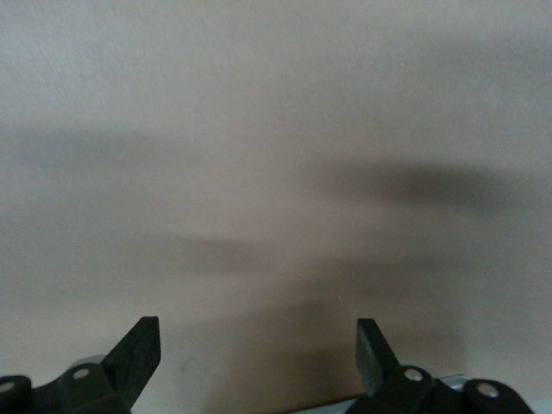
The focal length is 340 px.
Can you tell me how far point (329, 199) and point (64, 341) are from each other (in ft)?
0.895

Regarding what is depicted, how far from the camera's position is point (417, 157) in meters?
0.267

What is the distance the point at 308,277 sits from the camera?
29.4 centimetres

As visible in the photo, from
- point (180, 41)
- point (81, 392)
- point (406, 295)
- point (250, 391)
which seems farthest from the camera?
point (250, 391)

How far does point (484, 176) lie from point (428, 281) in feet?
0.334

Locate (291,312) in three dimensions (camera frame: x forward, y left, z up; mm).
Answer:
(303, -11, -92)

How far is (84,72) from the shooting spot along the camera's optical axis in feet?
0.791

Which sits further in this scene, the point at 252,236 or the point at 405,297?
the point at 405,297

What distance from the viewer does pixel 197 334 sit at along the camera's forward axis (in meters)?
0.306

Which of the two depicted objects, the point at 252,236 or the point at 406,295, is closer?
the point at 252,236

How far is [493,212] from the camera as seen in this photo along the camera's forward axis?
283 mm

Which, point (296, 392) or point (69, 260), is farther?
point (296, 392)

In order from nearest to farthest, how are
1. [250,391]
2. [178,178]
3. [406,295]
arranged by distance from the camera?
[178,178]
[406,295]
[250,391]

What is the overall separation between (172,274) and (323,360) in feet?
0.539

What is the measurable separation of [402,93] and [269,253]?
0.165m

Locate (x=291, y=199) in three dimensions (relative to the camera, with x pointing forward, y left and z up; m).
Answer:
(0.273, -0.011, 0.009)

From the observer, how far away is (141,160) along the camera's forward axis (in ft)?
0.854

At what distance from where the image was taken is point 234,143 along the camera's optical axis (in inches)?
10.20

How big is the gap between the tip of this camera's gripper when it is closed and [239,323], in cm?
14.8

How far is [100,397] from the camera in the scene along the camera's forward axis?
90 mm

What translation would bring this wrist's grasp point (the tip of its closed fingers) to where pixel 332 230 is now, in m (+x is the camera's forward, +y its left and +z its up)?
(0.118, -0.056, 0.045)

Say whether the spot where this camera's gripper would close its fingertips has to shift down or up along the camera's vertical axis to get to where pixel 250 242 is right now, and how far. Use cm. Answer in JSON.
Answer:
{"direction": "up", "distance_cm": 3.5}

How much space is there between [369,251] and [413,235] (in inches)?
1.56

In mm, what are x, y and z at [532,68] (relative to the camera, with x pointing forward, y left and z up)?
(251, -192, 108)

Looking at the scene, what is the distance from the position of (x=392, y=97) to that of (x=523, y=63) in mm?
101

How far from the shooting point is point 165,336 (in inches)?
12.03

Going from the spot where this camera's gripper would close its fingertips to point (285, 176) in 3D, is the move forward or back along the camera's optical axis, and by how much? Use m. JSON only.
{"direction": "forward", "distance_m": 0.103}
